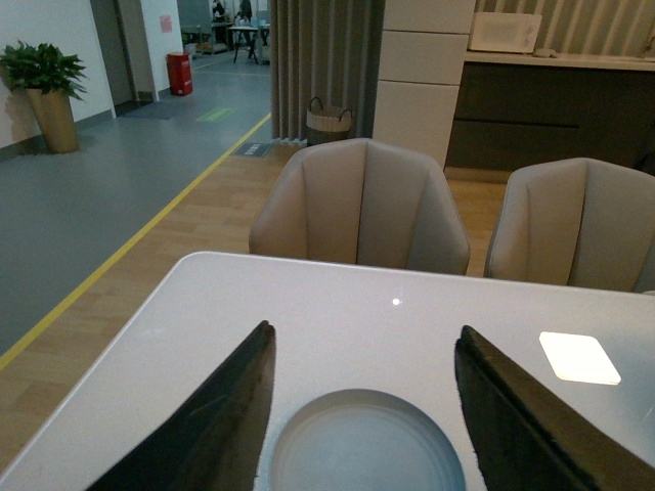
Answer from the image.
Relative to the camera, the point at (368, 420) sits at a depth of 0.491 metres.
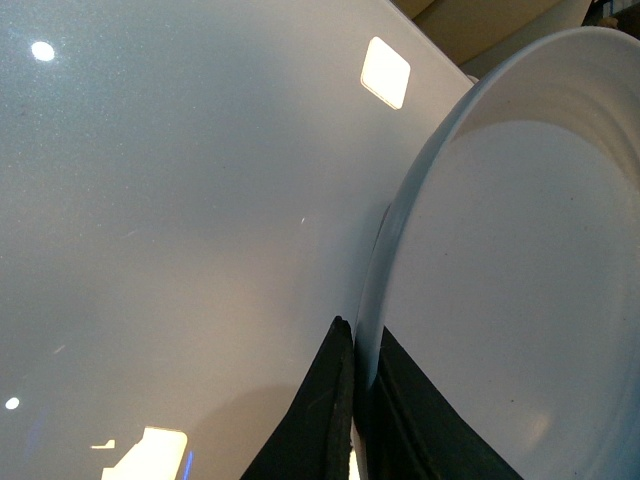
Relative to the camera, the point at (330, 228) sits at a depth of 0.438 metres.
